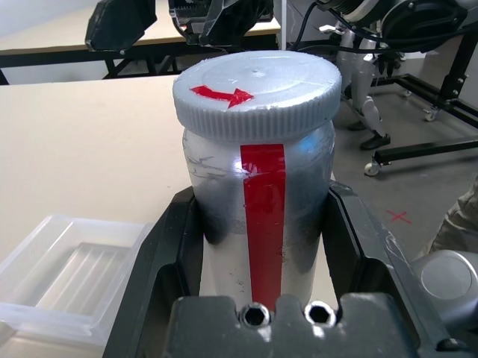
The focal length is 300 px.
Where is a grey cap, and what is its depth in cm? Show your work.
Location: (252, 96)
Edges: (173, 96), (340, 96)
Apparent span = 340 - 173 = 167 px
Physical span ~ 4.6 cm
Depth = focal length * physical span / apparent span = 300 * 4.6 / 167 = 8.3 cm
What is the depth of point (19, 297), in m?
0.24
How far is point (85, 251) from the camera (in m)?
0.28
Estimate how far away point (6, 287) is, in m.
0.24
